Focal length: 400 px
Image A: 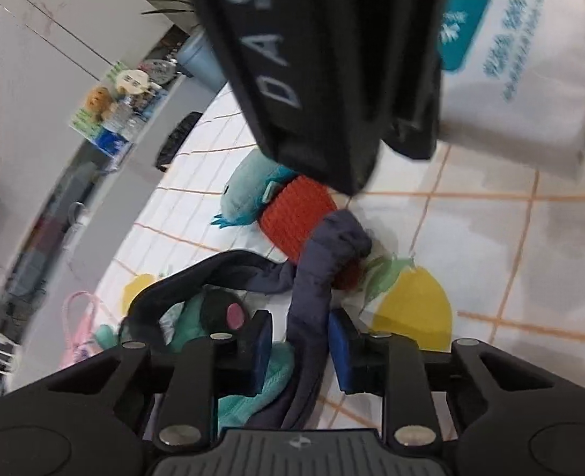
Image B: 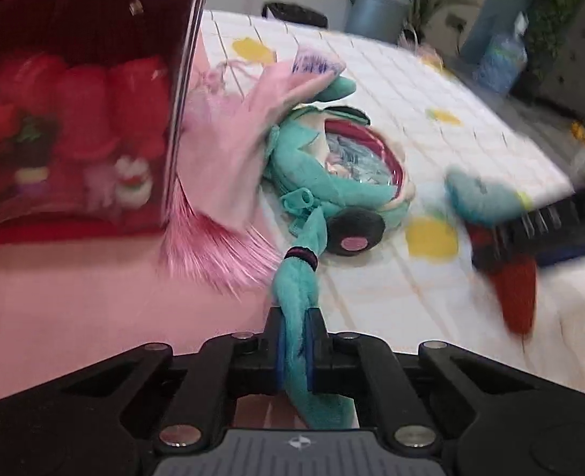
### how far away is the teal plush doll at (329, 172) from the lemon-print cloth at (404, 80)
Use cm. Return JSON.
{"answer_cm": 32.5}

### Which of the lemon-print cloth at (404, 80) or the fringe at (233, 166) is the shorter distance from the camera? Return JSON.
{"answer": "fringe"}

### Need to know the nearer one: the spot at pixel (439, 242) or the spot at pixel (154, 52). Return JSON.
{"answer": "spot at pixel (154, 52)"}

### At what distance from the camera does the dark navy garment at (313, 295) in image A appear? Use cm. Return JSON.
{"answer_cm": 14.8}

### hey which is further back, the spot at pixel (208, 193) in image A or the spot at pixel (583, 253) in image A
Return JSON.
{"answer": "spot at pixel (208, 193) in image A"}

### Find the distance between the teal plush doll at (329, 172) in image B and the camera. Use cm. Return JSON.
{"answer_cm": 21.5}

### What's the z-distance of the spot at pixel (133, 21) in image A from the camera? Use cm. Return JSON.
{"answer_cm": 164.6}

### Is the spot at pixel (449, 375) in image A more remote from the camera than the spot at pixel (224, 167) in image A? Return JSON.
{"answer": false}

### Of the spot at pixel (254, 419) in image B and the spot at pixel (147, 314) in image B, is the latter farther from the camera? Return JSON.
{"answer": true}

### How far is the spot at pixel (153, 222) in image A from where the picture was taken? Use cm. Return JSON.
{"answer_cm": 38.0}

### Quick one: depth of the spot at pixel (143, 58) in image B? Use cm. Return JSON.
{"answer_cm": 13.3}

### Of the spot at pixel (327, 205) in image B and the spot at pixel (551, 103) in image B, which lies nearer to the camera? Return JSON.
{"answer": "spot at pixel (327, 205) in image B"}

